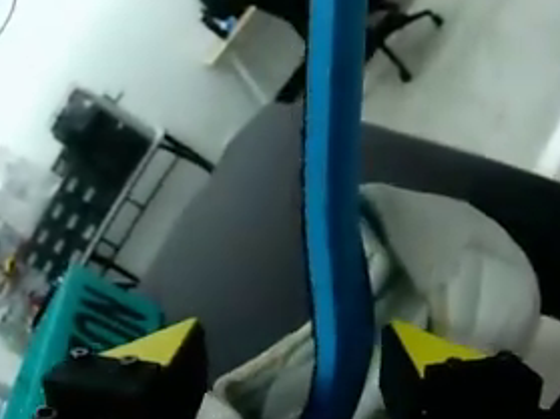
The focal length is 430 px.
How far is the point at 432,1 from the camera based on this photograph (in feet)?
6.969

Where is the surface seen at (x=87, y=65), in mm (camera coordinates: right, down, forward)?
(-1358, -974, 2619)

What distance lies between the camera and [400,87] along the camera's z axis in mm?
1948

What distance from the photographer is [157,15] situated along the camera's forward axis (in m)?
2.634

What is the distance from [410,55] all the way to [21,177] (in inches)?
103.03

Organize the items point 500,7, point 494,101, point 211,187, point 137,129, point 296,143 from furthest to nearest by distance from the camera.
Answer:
point 137,129 > point 500,7 > point 494,101 > point 211,187 > point 296,143

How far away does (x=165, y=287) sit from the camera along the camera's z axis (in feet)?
2.244

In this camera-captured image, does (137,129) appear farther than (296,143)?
Yes

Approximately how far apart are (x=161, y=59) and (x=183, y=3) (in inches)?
16.89

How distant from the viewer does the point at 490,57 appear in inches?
58.41

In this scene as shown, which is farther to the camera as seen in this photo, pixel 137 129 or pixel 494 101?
pixel 137 129

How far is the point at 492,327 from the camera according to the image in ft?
0.396

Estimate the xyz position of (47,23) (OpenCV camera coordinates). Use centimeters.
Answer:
(-166.7, -126.6, 245.7)

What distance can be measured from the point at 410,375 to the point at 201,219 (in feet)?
2.140

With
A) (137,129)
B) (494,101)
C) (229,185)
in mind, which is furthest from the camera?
(137,129)

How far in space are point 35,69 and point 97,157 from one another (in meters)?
0.875

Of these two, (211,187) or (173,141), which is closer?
(211,187)

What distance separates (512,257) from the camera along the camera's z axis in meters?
0.134

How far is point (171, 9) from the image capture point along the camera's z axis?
8.680ft

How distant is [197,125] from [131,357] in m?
2.968

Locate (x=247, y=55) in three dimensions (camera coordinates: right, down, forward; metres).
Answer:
(-0.237, -1.104, 2.899)

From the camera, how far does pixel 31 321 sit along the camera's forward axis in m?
2.931

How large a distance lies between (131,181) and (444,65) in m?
1.867
